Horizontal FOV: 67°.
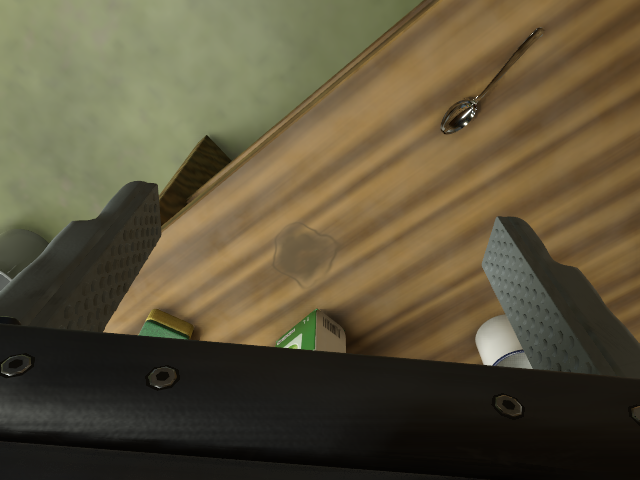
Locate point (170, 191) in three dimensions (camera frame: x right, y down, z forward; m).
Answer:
(-0.348, -0.113, 1.129)

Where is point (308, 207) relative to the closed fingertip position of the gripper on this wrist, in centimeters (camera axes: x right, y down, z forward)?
(-1.6, -3.5, 43.6)

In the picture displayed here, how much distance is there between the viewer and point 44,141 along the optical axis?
4.932 ft

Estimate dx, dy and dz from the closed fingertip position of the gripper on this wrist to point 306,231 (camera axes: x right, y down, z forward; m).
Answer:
(-0.019, -0.006, 0.453)

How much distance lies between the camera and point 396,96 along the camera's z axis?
0.53 metres

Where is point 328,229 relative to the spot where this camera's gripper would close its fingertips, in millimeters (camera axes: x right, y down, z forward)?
(9, -8, 450)

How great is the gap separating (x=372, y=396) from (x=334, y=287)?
1.936ft

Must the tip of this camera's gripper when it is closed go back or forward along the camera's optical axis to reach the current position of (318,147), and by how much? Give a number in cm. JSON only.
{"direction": "forward", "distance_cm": 39.7}

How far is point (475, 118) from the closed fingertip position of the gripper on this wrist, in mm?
434

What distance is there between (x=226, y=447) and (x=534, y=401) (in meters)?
0.04

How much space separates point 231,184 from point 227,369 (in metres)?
0.53

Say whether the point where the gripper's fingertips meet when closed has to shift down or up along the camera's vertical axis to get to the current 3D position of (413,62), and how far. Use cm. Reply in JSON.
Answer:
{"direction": "up", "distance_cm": 18.3}

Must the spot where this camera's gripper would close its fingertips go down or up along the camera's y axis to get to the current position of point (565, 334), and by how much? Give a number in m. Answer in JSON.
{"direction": "down", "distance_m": 0.027}

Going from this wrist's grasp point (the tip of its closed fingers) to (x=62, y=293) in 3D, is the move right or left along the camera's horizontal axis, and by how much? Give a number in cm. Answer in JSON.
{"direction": "left", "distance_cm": 5.7}

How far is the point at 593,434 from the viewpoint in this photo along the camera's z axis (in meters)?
0.07

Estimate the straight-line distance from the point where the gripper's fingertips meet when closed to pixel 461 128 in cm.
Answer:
42.2

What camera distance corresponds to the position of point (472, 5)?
48.5 cm

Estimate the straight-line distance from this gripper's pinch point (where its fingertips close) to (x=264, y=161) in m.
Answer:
0.42

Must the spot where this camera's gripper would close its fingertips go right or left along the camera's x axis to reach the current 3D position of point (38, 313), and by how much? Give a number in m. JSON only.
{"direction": "left", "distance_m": 0.059}

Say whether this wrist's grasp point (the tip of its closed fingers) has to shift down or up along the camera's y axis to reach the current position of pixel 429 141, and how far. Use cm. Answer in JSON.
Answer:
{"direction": "up", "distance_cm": 10.8}
